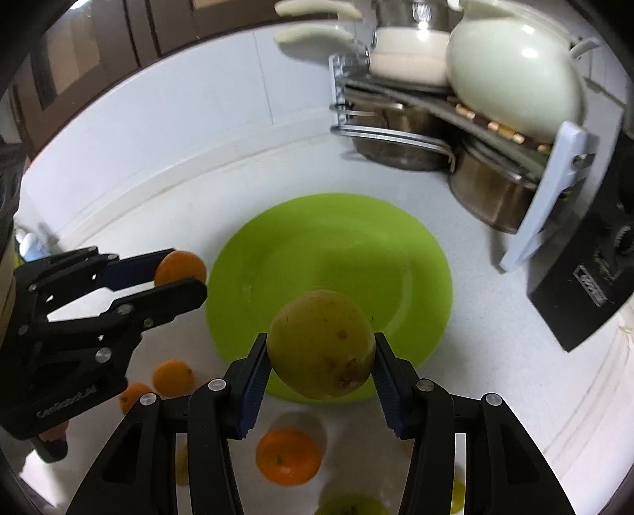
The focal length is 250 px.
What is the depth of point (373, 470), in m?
0.127
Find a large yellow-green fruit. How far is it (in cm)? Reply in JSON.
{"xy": [320, 340], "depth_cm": 8.9}
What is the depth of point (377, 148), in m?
0.321
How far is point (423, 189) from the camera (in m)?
0.300
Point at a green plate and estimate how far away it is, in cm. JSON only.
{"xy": [359, 247], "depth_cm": 24.1}
